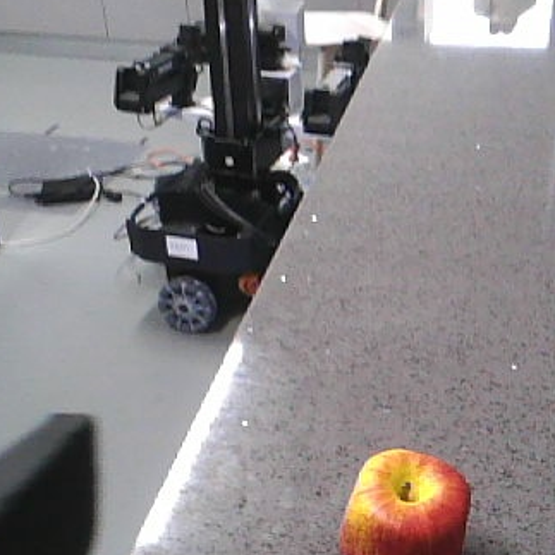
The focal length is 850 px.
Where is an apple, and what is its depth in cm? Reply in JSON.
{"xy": [404, 524], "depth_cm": 42.1}
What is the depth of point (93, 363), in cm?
206.7
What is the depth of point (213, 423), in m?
0.582
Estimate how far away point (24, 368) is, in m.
2.052
